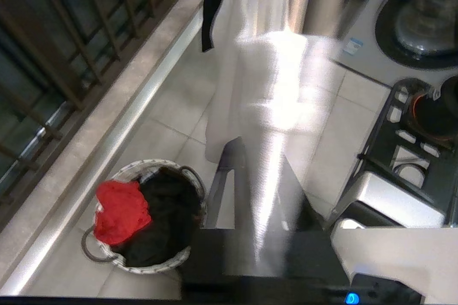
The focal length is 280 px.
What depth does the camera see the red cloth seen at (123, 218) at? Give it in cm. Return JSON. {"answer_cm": 88.0}
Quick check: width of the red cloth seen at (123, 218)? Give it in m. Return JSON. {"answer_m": 0.163}
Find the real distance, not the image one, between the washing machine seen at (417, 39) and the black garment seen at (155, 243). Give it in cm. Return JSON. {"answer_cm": 141.0}
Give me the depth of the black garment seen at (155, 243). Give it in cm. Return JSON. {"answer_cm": 90.4}
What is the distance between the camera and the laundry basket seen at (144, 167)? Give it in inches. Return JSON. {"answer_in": 38.5}
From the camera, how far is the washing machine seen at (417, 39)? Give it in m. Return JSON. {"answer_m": 1.252}
